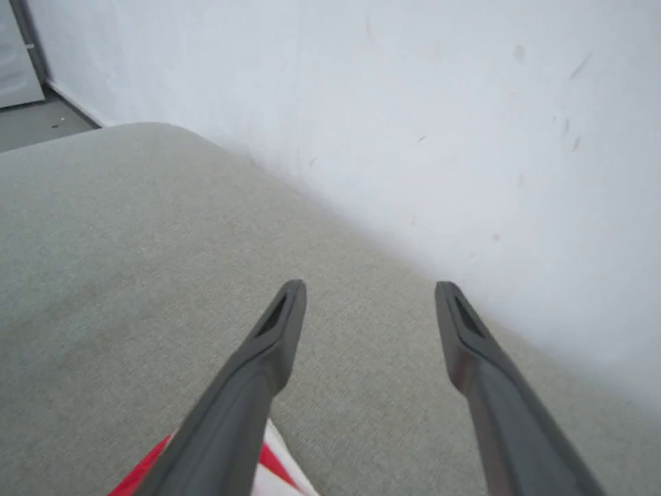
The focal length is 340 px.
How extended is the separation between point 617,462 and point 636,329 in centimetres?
17.9

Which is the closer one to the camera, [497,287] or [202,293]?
[202,293]

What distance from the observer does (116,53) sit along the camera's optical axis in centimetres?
94.6

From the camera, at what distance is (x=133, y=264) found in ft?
1.201

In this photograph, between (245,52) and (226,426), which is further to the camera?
(245,52)

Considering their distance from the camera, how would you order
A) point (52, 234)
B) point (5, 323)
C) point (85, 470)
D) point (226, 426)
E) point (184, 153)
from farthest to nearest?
1. point (184, 153)
2. point (52, 234)
3. point (5, 323)
4. point (85, 470)
5. point (226, 426)

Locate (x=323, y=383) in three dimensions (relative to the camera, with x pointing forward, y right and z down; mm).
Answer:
(293, -5, 116)

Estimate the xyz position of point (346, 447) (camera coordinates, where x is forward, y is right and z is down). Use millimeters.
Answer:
(258, 12, 152)

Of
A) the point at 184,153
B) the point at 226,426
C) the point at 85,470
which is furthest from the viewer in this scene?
the point at 184,153

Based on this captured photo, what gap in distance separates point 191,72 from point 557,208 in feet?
2.438

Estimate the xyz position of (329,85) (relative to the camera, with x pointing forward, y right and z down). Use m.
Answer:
(0.509, -0.002, -0.244)

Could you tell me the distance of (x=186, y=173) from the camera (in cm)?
51.4

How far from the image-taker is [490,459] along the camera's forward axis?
0.201 feet

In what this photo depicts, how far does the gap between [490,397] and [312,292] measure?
309 mm

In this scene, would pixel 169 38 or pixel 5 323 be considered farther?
pixel 169 38

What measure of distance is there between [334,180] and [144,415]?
1.459 feet

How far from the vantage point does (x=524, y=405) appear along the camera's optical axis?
0.061m

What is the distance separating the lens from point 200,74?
2.371ft

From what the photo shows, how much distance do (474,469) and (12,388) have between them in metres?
0.361

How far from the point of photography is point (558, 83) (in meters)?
0.310

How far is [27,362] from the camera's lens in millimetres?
289

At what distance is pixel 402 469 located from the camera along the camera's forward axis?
249 millimetres

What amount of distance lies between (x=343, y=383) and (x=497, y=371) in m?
0.244
